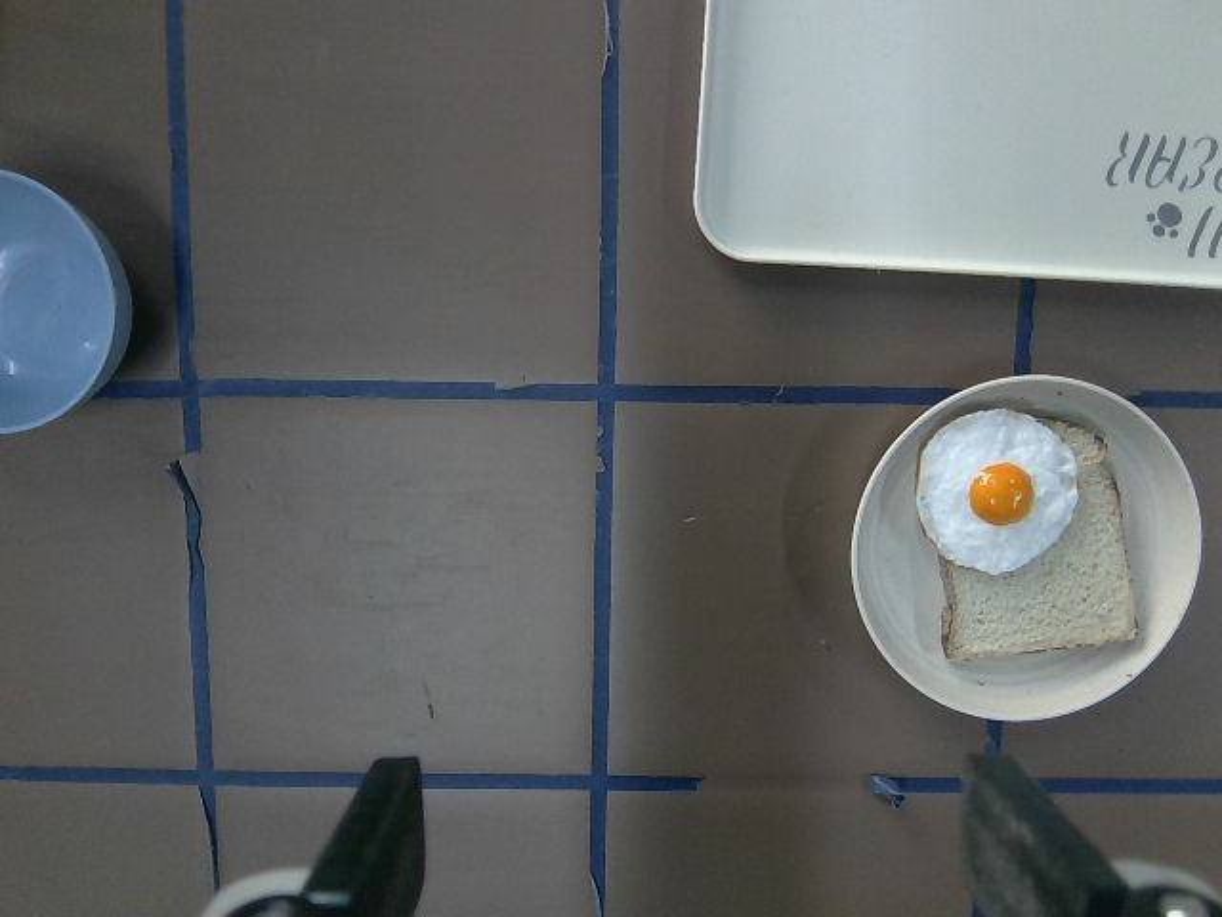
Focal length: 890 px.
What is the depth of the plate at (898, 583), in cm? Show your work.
Physical span ≈ 20.0 cm
Edge pixels: (1026, 377), (1026, 719)
Span in the image = 719 - 377 = 342 px
Distance = focal length · physical span / span in the image = 890 · 20.0 / 342 = 52.0 cm
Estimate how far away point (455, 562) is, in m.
0.526
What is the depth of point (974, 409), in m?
0.503
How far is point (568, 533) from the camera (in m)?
0.525
